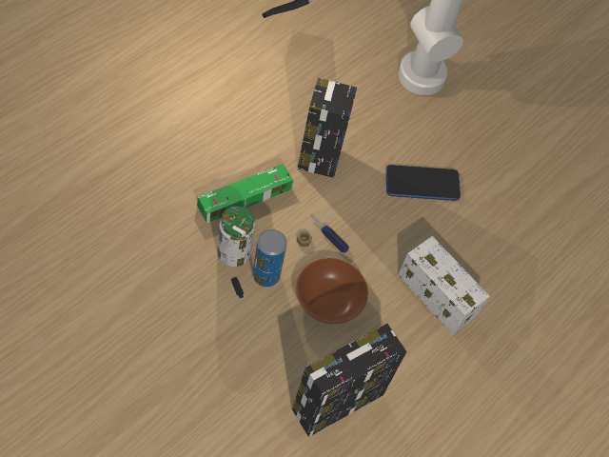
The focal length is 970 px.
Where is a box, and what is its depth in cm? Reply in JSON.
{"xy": [325, 127], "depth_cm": 182.2}
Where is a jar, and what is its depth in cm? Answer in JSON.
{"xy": [235, 236], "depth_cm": 173.3}
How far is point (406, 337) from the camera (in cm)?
180.3
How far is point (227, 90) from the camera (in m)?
2.039
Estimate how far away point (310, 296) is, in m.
1.817
